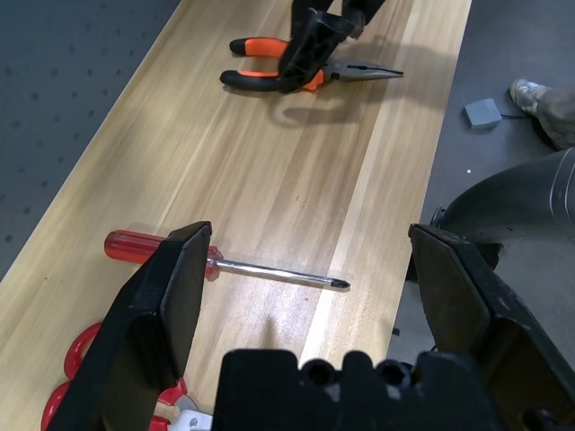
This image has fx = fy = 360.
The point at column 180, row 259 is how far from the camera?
The camera is 0.096 m from the point at column 180, row 259.
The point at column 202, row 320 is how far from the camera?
The camera is 0.252 m from the point at column 202, row 320.
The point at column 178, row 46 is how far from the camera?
The camera is 0.352 m from the point at column 178, row 46.
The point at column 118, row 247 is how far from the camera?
The camera is 0.259 m from the point at column 118, row 247.
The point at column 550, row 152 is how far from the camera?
The camera is 0.924 m from the point at column 550, row 152.
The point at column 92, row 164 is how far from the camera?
The camera is 0.309 m from the point at column 92, row 164.
